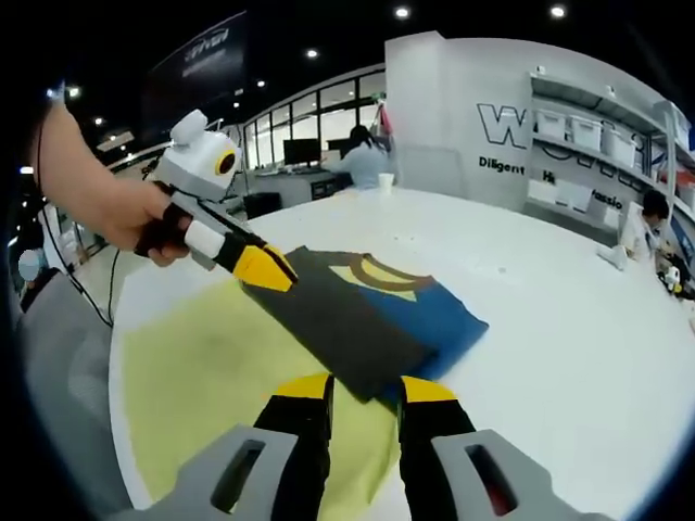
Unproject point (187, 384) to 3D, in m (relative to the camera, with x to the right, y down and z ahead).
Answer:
(-0.181, 0.118, 0.167)

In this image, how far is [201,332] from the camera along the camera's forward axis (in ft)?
0.778

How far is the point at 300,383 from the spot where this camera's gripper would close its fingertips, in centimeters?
5.4

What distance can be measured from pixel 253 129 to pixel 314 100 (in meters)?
2.514

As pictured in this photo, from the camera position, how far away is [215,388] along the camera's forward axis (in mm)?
171

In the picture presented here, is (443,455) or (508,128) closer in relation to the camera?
(443,455)

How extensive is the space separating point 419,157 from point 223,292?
1.171 m

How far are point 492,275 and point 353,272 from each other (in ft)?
0.767

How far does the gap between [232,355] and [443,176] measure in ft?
4.262

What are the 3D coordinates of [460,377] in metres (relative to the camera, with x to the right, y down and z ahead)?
(0.094, 0.099, 0.185)

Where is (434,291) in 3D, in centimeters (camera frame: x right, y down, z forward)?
(10.2, 2.7, 30.4)

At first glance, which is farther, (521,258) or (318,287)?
(521,258)

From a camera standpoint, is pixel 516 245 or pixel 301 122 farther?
pixel 301 122

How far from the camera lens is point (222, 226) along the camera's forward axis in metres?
0.158

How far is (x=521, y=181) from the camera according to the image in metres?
1.830

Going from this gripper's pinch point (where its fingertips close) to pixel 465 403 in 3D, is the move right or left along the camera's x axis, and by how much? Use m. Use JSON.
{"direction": "right", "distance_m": 0.079}

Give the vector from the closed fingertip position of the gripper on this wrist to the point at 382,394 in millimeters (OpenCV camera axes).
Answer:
(8, 49, 49)

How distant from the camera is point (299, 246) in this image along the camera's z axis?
0.454 m

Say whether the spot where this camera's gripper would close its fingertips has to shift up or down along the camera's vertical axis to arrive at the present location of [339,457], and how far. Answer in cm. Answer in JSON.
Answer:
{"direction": "down", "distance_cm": 8.0}

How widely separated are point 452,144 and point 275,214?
2241 mm

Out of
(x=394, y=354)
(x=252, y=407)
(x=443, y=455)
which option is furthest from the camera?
(x=394, y=354)

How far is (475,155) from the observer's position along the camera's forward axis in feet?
6.734

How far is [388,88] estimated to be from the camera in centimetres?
209.2

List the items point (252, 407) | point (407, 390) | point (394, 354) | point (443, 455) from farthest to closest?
point (394, 354) → point (252, 407) → point (407, 390) → point (443, 455)

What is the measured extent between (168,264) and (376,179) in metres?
2.099

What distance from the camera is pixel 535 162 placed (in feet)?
5.316

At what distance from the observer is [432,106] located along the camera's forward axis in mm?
1941
